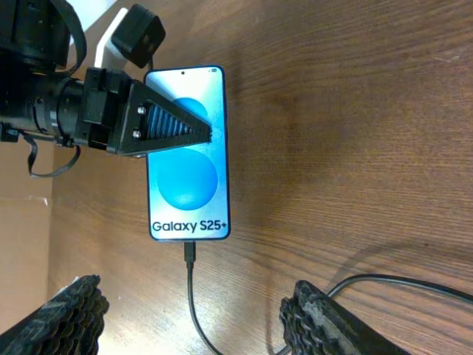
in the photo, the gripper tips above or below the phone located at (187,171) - Below
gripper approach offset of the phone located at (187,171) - 18.6 cm
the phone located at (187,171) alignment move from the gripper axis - Left: 1.0 cm / down: 4.2 cm
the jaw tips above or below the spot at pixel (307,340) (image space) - Above
